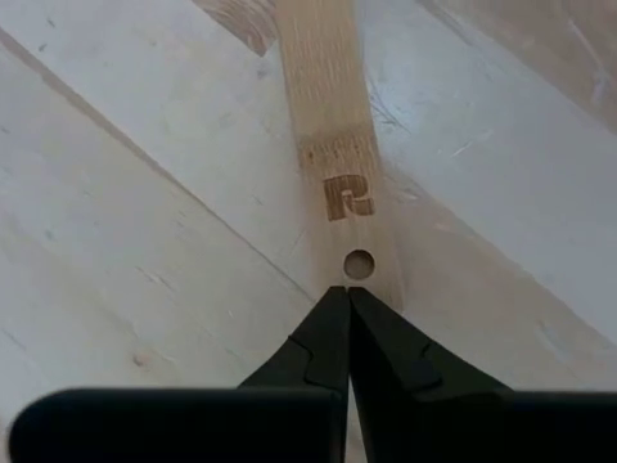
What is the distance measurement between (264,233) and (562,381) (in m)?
0.09

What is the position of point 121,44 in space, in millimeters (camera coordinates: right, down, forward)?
(-54, -55, 122)

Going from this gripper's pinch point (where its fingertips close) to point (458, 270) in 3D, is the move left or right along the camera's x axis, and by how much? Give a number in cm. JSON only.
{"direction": "right", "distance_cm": 2.9}

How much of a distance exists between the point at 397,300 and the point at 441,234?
21 mm

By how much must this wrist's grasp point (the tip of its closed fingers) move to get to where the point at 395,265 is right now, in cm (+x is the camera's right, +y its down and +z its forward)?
(1.2, -1.0, 0.1)

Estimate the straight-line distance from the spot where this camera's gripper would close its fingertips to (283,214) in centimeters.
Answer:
3.1

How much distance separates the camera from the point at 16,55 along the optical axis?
0.12m

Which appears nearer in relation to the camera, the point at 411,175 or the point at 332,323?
the point at 332,323

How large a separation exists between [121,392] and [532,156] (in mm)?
112

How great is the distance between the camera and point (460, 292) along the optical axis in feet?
0.37

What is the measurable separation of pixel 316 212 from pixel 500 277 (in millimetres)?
52

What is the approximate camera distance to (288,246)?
0.385 feet

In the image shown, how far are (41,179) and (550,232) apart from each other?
0.477ft

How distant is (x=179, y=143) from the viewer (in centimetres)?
12.0

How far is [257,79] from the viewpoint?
118mm

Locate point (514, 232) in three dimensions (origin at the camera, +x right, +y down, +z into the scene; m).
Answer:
(0.055, 0.000, 0.111)

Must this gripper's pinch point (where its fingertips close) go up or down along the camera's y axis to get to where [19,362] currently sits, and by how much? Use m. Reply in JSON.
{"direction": "down", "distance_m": 0.020}

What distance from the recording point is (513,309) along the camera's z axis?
11.1 cm

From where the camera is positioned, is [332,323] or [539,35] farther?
[539,35]

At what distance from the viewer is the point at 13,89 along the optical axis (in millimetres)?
126

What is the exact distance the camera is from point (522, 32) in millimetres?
110

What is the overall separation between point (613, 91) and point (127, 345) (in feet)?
0.49

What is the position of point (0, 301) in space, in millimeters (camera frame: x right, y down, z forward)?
(-93, 21, 127)

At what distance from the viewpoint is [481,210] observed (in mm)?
112
